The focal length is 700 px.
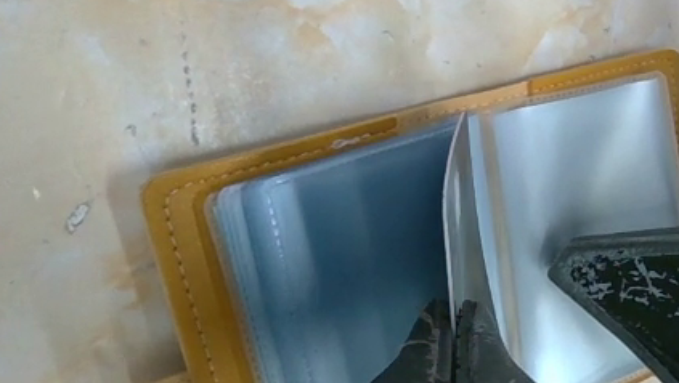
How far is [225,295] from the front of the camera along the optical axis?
0.490ft

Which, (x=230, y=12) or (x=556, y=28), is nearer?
(x=230, y=12)

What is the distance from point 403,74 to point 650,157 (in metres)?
0.083

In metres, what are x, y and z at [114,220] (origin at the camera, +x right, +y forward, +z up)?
(-0.042, 0.142, -0.006)

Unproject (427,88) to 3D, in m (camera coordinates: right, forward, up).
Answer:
(0.022, 0.170, 0.025)

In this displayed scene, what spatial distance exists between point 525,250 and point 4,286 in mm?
121

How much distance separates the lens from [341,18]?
0.158m

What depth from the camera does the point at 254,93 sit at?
0.151 m

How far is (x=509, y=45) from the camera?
7.07 inches

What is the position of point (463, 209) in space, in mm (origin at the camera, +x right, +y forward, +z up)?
(31, 171, -4)

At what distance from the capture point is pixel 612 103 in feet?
0.617

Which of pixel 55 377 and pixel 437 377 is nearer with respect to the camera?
pixel 437 377

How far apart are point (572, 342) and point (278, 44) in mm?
120

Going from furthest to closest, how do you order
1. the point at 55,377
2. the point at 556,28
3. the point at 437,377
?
1. the point at 556,28
2. the point at 55,377
3. the point at 437,377

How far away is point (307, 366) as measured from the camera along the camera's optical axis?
6.23 inches

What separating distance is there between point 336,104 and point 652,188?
0.332 feet

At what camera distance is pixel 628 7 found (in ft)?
0.648

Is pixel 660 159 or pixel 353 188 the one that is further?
pixel 660 159

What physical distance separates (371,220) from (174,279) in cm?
4.4

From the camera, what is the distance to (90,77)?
5.43 inches

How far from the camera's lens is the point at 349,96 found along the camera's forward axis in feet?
0.529

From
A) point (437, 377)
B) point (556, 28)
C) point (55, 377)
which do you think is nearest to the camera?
point (437, 377)

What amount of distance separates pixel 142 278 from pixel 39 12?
0.052 m
